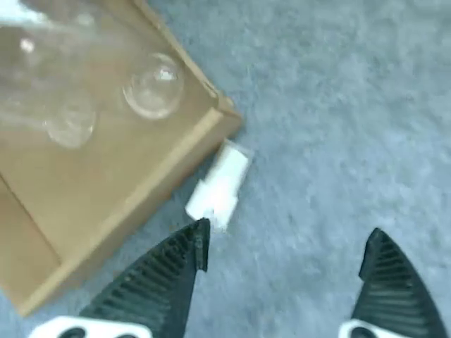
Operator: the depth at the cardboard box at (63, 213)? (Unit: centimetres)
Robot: ~20.6 centimeters.
